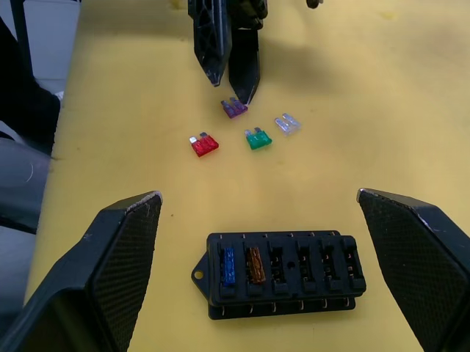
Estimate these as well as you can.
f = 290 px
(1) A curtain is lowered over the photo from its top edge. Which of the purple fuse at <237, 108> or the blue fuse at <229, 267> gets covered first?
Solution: the purple fuse
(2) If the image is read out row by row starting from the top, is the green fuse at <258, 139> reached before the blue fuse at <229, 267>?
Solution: yes
